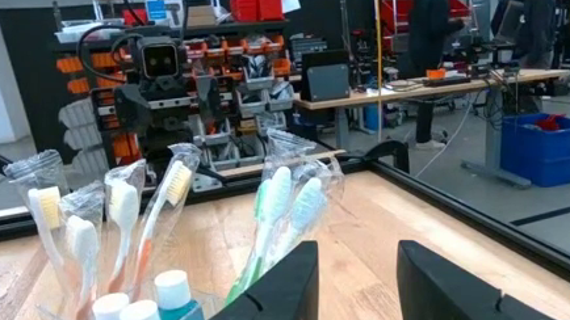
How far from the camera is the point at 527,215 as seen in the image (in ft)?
7.56

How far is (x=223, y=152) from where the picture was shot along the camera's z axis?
7.678ft

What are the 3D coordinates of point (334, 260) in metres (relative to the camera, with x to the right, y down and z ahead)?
(0.058, 0.117, 0.485)

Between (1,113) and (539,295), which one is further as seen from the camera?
(1,113)

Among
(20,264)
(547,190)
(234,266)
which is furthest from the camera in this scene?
(547,190)

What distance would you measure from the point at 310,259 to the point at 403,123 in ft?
15.12

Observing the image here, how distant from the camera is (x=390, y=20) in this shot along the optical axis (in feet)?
14.25

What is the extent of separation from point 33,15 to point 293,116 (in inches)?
105.87

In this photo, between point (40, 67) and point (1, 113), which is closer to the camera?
point (40, 67)

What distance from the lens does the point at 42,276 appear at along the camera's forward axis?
53.7cm

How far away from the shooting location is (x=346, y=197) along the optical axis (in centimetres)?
67.6

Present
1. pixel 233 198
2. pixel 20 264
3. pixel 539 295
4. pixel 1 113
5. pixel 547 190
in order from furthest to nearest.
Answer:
pixel 1 113 → pixel 547 190 → pixel 233 198 → pixel 20 264 → pixel 539 295

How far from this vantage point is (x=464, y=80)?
2.56 meters

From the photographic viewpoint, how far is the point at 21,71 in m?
3.82

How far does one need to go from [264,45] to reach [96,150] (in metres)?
1.21

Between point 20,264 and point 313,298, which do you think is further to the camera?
point 20,264

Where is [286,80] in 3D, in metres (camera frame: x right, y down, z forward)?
(0.017, -0.418, 2.288)

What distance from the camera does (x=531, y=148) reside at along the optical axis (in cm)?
266.9

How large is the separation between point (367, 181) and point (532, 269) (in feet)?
1.15

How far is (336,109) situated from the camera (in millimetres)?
2405

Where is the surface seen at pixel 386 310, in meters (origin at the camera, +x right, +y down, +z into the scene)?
(0.095, 0.140, 0.382)

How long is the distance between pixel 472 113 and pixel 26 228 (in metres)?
4.74

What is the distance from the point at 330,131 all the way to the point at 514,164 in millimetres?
1346
